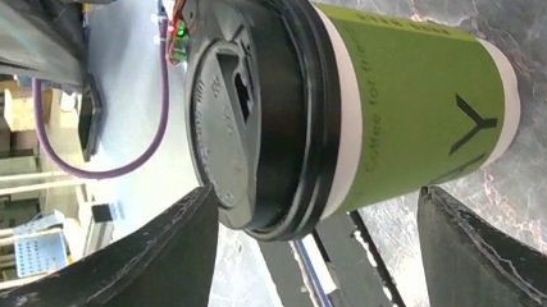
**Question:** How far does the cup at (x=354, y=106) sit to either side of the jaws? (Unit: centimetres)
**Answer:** 1.1 to the right

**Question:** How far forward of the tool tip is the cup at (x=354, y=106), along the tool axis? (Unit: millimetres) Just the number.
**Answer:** 27

